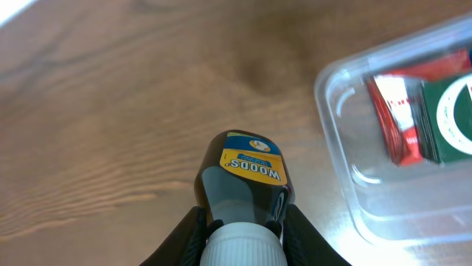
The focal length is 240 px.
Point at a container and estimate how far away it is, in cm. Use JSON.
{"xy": [410, 202], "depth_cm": 24.2}
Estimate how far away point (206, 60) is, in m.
0.30
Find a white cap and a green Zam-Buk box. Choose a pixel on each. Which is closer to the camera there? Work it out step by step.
White cap: pixel (243, 244), depth: about 7.6 cm
Green Zam-Buk box: pixel (441, 106), depth: about 16.9 cm
Compare the depths: 7.6 < 16.9
Closer: white cap
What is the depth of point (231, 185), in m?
0.10
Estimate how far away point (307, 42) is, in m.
0.26
